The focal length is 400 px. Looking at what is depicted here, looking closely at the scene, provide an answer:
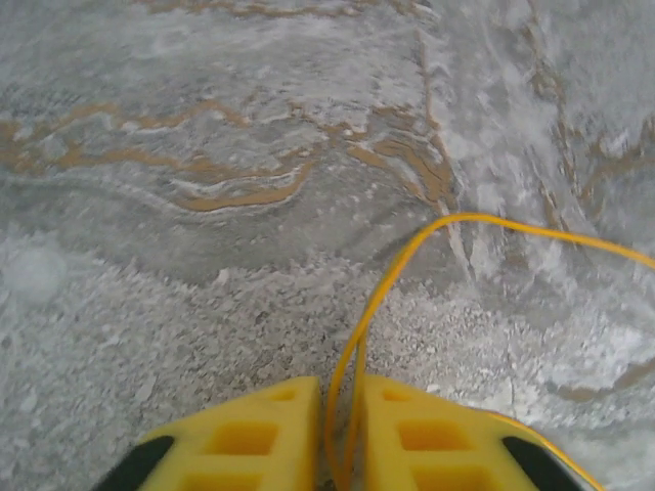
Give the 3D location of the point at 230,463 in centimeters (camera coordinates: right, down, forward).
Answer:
(-1.5, 3.2, 5.8)

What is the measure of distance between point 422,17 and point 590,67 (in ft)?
0.182

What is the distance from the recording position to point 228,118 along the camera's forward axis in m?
0.099

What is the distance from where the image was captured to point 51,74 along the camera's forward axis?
0.093 meters

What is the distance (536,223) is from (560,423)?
5.4cm

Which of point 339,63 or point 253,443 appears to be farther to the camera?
point 339,63

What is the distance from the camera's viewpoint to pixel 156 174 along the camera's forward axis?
0.309 feet

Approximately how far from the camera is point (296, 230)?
98 millimetres

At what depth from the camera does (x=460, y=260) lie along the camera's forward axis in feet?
0.347

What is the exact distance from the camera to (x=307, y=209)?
100 millimetres

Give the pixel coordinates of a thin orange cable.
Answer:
(409, 249)

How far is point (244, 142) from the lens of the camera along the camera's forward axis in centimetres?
9.9

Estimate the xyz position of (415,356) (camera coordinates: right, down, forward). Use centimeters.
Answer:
(2.1, 2.7, 10.0)

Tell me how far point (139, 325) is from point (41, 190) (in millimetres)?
37

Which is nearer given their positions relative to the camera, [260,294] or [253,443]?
[253,443]

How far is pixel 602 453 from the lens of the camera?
10.6 cm

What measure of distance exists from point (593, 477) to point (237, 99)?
0.134 meters

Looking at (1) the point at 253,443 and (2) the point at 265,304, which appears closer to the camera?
(1) the point at 253,443
